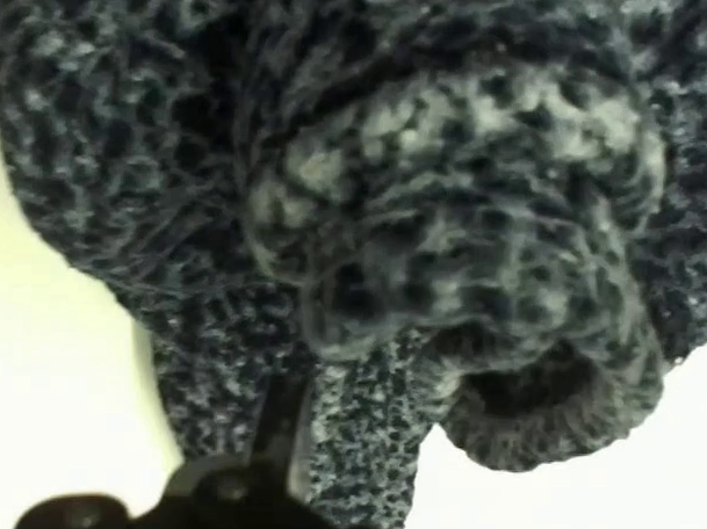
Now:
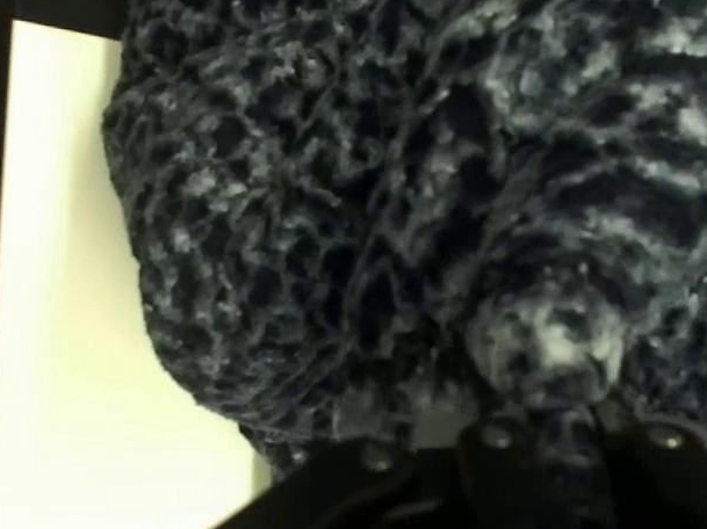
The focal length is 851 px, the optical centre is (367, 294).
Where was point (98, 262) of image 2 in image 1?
out of view
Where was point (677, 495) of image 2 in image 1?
on the gripper
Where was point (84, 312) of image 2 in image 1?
out of view
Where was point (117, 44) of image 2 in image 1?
out of view
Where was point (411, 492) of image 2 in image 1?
on the gripper
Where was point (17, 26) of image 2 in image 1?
out of view
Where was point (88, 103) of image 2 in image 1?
out of view
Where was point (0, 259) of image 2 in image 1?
out of view
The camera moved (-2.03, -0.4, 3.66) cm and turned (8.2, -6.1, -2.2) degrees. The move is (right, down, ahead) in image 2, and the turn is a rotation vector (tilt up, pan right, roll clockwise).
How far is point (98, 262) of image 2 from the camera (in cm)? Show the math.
In image 1: out of view, so can't triangulate
Depth by eye ≈ 35.2 cm
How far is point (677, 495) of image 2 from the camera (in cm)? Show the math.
In image 1: it moves with the camera, so can't triangulate
Depth by eye ≈ 10.7 cm
